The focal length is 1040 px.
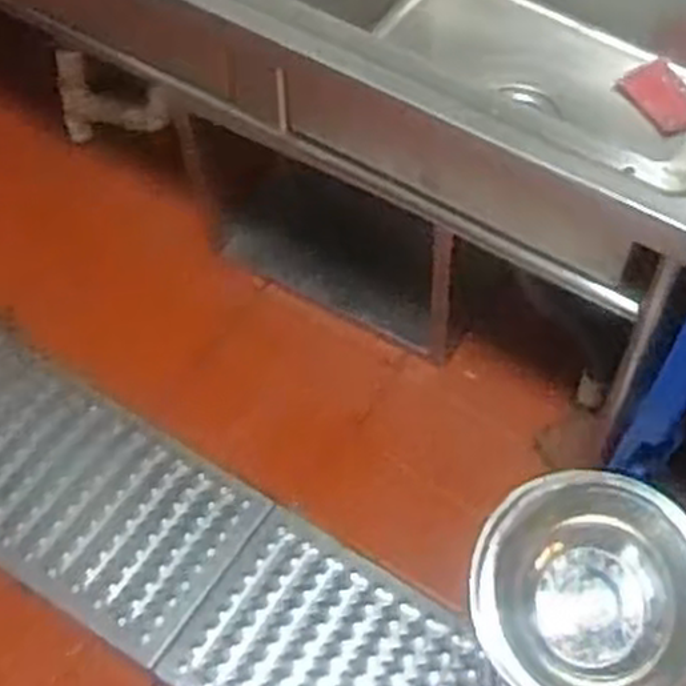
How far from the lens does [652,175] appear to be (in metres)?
0.972

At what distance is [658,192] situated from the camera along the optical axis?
966mm

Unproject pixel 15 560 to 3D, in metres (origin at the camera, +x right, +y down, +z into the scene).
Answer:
(-0.452, 0.294, 1.602)

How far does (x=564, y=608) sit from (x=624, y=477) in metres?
0.171

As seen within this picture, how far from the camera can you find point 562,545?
1235 mm

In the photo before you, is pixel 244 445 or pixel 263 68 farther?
pixel 244 445

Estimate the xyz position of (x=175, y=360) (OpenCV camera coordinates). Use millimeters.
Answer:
(-275, 22, 1821)

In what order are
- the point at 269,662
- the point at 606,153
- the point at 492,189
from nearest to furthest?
the point at 606,153
the point at 492,189
the point at 269,662

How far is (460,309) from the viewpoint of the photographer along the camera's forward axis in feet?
5.367

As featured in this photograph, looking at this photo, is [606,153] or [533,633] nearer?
[606,153]

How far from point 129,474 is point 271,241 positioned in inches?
16.76

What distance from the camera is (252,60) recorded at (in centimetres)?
126.2

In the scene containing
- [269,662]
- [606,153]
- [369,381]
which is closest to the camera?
[606,153]

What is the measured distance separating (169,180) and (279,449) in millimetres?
525

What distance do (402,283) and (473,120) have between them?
723 millimetres

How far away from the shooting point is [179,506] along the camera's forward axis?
1650mm

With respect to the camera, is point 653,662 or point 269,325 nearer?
point 653,662

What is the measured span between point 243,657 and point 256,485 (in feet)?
0.866

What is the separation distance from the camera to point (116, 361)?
1855mm

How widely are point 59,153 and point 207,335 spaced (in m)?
0.452

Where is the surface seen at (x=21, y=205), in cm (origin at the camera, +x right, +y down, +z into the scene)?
(-57.2, -25.5, 195.4)

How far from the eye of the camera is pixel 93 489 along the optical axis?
1668 millimetres

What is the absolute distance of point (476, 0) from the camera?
140.5 centimetres
